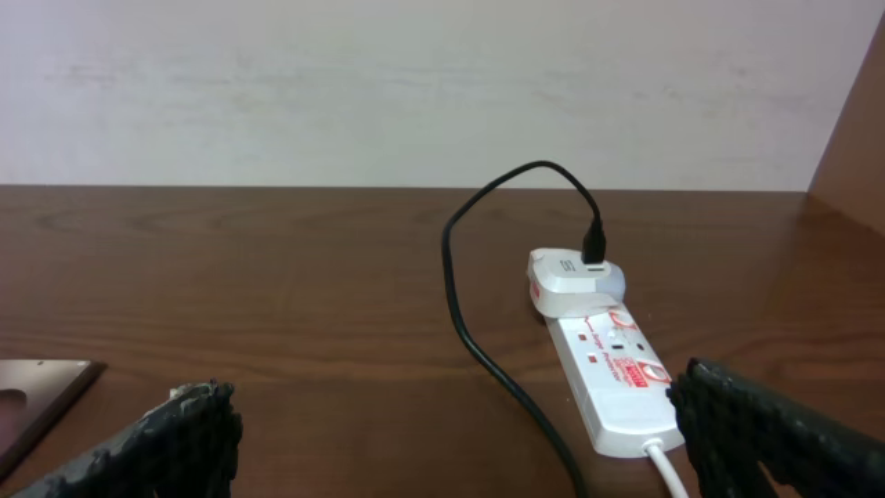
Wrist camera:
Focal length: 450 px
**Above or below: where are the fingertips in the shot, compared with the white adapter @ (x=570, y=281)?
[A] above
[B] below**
[B] below

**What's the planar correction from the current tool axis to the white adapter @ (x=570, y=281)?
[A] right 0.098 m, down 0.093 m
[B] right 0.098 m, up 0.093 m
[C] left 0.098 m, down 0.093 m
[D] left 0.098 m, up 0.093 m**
[A] right 0.098 m, down 0.093 m

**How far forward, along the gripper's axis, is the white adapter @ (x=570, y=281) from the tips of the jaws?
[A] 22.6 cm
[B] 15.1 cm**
[A] 22.6 cm

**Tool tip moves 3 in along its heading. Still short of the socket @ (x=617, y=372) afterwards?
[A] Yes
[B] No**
[A] Yes

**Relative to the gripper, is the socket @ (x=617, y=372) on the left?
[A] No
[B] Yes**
[A] No

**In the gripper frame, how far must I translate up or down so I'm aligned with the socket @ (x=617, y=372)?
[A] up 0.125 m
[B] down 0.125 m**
[B] down 0.125 m

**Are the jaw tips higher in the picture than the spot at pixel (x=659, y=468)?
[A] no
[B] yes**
[B] yes

